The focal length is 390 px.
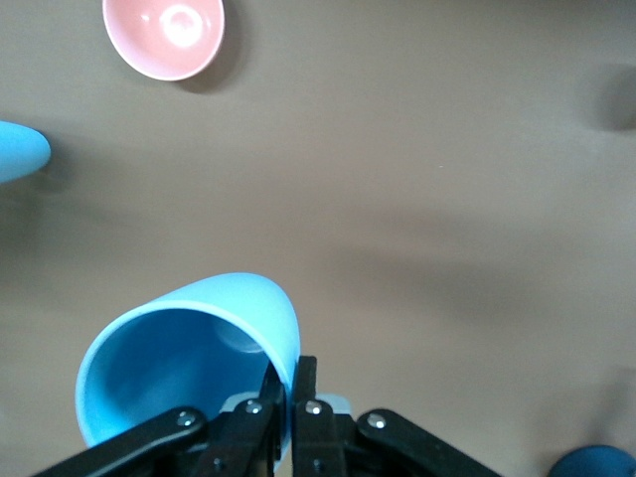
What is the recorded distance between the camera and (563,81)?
19.01 inches

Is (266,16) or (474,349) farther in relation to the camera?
(474,349)

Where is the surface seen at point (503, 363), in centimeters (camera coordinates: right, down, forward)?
(28.7, 19.4, 60.0)

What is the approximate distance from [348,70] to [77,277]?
498 millimetres

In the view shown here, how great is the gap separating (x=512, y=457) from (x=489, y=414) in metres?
0.10

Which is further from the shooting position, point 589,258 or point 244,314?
point 589,258

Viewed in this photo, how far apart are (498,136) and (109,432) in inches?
20.53

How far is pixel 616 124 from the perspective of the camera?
1.625 feet

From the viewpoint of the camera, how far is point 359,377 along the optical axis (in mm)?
615

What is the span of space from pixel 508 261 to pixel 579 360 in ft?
0.69

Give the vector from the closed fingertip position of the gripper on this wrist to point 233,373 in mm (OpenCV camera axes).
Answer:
(-39, 16, 55)

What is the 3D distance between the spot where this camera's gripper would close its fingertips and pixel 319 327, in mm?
434

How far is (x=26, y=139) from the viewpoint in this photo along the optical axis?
0.48m

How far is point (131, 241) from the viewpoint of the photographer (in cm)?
56.1

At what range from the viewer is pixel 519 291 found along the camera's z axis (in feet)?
1.85

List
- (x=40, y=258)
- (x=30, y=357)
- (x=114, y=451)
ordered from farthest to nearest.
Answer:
(x=30, y=357)
(x=40, y=258)
(x=114, y=451)

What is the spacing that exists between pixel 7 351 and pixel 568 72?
3.027 ft

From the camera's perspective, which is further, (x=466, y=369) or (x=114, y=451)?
(x=466, y=369)

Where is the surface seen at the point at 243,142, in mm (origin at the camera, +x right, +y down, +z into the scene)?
(-103, -131, 516)

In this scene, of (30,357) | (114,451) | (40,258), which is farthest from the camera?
(30,357)

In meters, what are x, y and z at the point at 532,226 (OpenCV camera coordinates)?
(0.297, -0.020, 0.537)

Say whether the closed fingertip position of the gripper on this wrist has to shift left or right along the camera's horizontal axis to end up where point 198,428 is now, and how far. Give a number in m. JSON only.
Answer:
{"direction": "left", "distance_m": 0.024}

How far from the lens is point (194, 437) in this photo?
0.345ft

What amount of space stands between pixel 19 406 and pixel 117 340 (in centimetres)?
71.3

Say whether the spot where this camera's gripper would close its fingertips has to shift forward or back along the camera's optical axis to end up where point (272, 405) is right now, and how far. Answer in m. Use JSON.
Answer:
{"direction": "back", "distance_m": 0.044}

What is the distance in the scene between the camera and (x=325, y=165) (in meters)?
0.52

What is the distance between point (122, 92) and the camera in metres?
0.50
